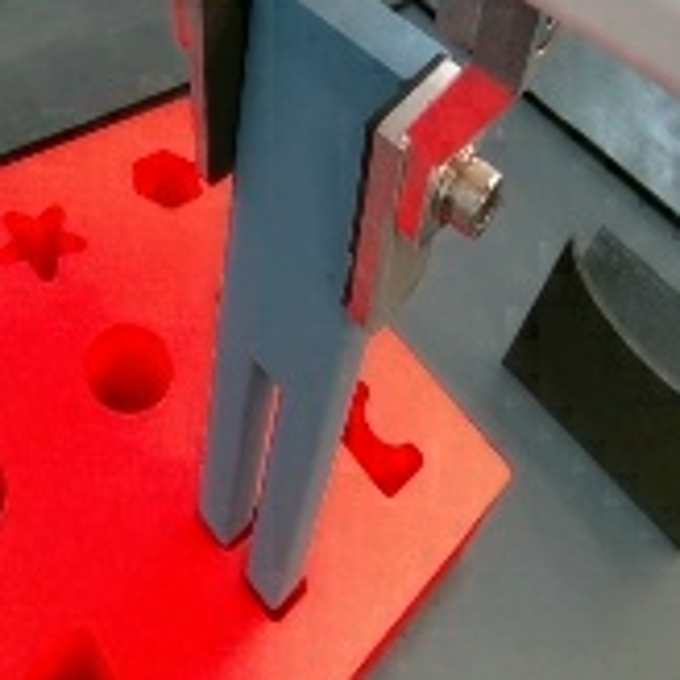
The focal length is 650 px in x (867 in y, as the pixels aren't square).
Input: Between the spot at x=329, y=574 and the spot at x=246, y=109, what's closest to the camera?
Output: spot at x=246, y=109
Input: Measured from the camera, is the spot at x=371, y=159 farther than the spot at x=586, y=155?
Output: No
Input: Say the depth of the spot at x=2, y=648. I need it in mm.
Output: 183
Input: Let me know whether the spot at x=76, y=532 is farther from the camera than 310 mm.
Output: No
